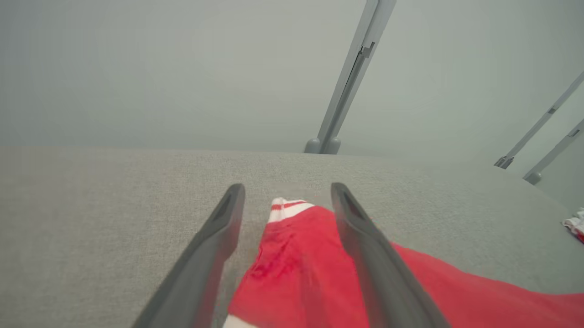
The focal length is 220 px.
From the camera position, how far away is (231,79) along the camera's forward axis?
47.4cm

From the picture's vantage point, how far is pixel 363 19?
1.525 ft

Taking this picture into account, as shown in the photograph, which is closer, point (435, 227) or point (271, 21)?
point (435, 227)

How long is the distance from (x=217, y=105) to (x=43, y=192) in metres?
0.377

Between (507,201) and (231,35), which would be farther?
(231,35)

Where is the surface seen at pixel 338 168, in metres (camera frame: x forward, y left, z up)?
(0.300, -0.062, 0.008)

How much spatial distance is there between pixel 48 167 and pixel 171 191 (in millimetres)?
110

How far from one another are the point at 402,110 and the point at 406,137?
0.117 metres

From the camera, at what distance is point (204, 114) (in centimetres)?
50.2

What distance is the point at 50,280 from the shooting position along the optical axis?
12.0cm

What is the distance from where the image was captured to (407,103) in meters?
0.619

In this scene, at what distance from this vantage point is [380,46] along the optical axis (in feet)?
1.631

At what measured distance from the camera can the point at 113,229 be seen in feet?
0.510

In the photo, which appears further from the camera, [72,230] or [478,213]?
[478,213]

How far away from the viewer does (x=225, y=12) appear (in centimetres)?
39.4

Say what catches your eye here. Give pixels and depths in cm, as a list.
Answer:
- plain pale wall [137, 68]: 40.3 cm

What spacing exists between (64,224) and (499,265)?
38.9cm

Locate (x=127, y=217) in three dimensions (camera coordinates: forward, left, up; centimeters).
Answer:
(16.6, 12.5, -3.2)
